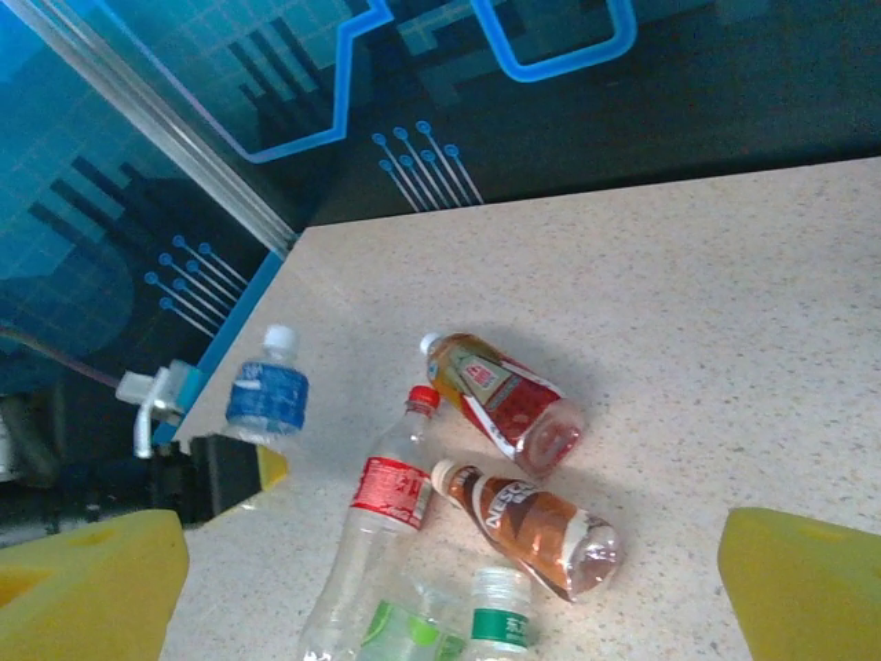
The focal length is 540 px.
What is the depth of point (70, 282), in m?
0.729
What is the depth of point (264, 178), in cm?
85.3
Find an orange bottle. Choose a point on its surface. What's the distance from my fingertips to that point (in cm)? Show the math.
Where the fingertips would meet: pixel (450, 536), depth ≈ 9.3 cm
Orange bottle: pixel (525, 413), depth ≈ 40.6 cm
Ahead = object depth - fingertip depth = 40.6 - 9.3 = 31.3 cm
Right of the fingertips ≈ 6.1 cm
Down from the fingertips ≈ 2.4 cm
Straight-line distance = √(ahead² + right² + down²) = √(31.3² + 6.1² + 2.4²) = 32.0 cm
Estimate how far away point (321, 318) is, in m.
0.741
